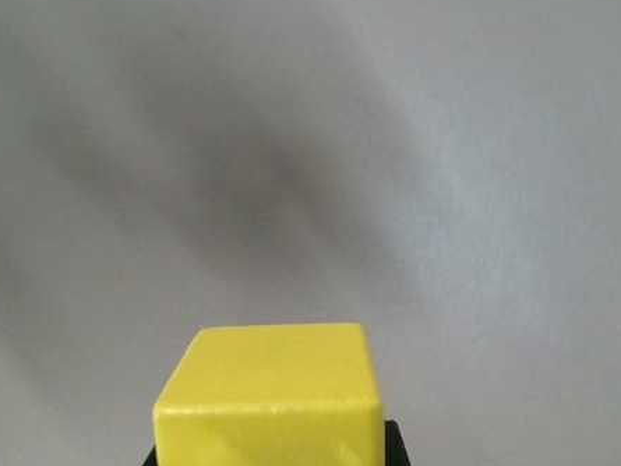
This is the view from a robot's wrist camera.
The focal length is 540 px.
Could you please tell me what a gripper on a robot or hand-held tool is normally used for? It is normally used for grasping, holding and moving objects.
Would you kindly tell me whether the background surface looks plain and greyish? Yes, it looks plain and greyish.
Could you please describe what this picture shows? A glossy yellow block-shaped object sits at the bottom of the view, with small dark parts beside it, against a plain grey surface with soft shadows.
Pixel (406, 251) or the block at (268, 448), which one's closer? The block at (268, 448) is closer to the camera.
